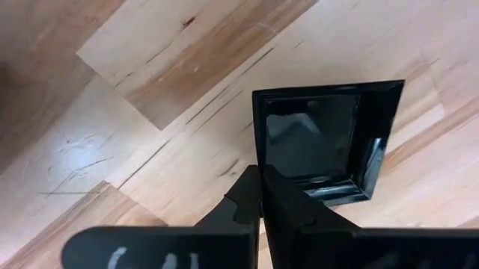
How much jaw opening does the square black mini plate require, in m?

Around 0.064m, I'd say.

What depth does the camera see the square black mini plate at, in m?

Estimated at 0.114m.

